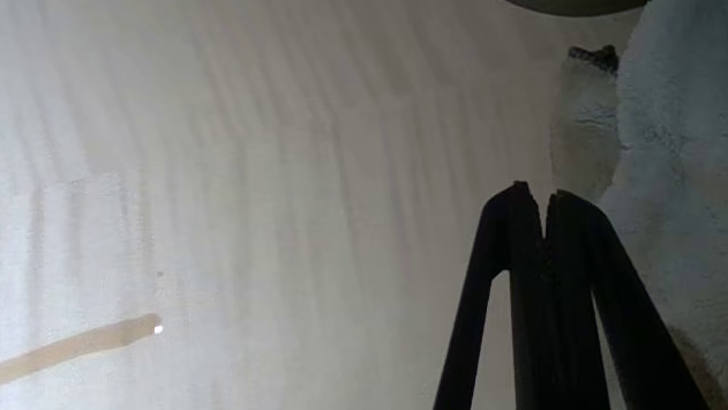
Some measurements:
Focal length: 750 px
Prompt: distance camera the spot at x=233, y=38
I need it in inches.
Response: That's 14.1 in.

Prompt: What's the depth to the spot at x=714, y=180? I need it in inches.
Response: Roughly 9.8 in from the viewpoint.

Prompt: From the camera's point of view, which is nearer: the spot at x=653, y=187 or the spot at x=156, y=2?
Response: Looks like the spot at x=653, y=187.

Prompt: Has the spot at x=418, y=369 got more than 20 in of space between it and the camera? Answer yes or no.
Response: no

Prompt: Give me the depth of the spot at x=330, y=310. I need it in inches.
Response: Approximately 12.3 in.

